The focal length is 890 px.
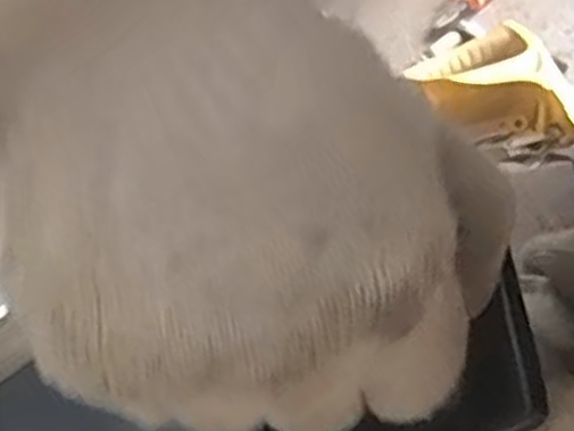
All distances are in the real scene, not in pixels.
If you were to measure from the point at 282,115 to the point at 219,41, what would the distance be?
0.060ft

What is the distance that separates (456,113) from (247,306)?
2.646 feet

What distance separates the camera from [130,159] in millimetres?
170

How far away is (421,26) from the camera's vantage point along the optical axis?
3.580ft

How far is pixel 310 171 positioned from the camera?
16.6cm

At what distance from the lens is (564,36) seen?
3.374ft

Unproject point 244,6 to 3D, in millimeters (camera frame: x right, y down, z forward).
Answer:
(-8, -40, 172)

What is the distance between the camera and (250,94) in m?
0.169

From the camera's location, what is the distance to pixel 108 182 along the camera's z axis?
17.1 cm

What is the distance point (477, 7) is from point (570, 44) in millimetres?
130

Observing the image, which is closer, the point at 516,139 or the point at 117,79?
the point at 117,79

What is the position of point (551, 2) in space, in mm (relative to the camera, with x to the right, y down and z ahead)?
(321, -258, 1065)

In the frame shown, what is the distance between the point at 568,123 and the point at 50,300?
2.651 feet

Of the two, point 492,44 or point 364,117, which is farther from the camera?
point 492,44

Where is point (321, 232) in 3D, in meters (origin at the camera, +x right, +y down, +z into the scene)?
(0.006, 0.003, 0.163)

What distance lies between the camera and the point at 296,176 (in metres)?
0.166

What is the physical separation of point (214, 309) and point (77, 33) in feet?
0.189

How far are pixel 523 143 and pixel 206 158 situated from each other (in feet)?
2.570

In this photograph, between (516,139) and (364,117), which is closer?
(364,117)

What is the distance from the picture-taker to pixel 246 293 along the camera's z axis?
0.162 metres

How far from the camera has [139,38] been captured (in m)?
0.170
